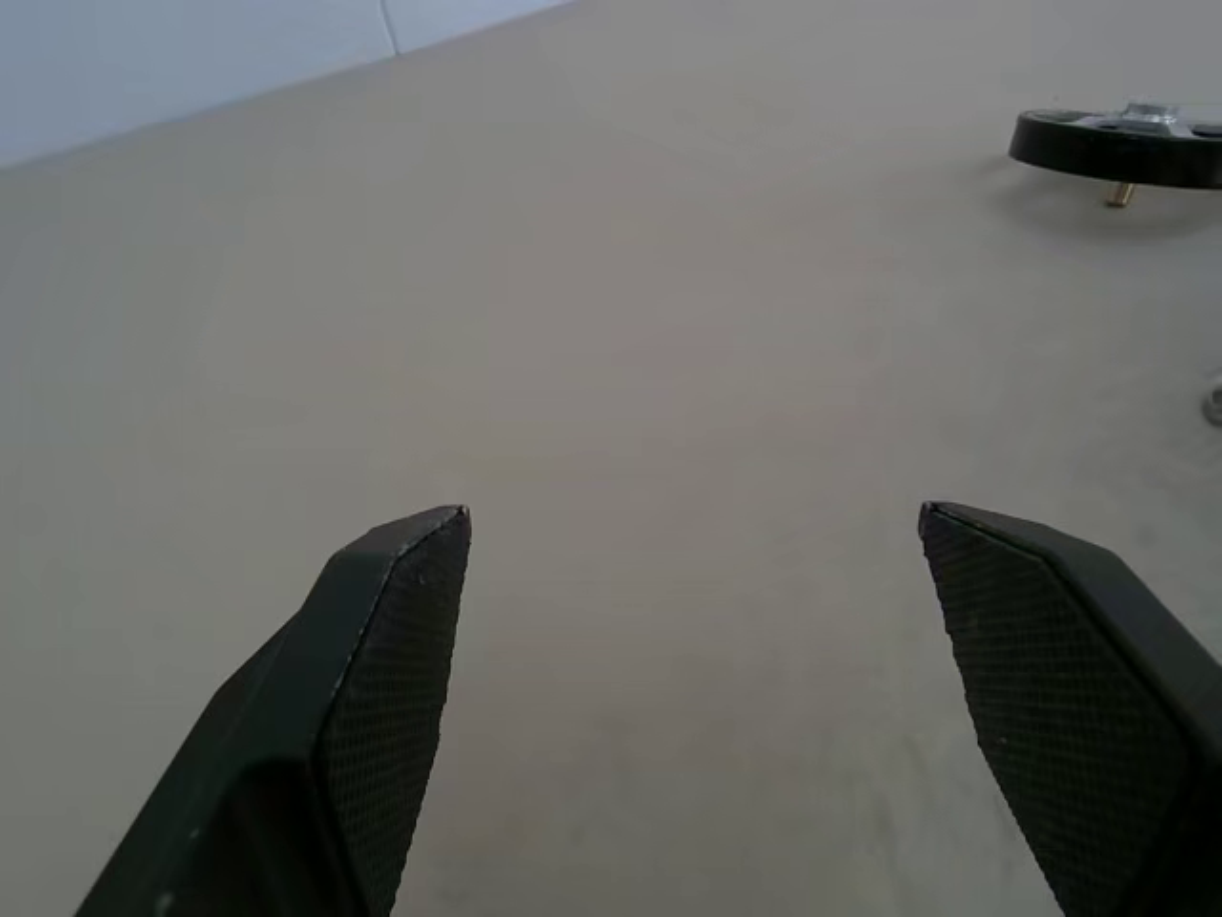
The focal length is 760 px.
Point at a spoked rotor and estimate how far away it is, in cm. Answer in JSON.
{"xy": [1125, 140], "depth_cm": 23.0}
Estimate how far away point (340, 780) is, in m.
0.060
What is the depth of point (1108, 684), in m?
0.063
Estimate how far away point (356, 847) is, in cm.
6.2
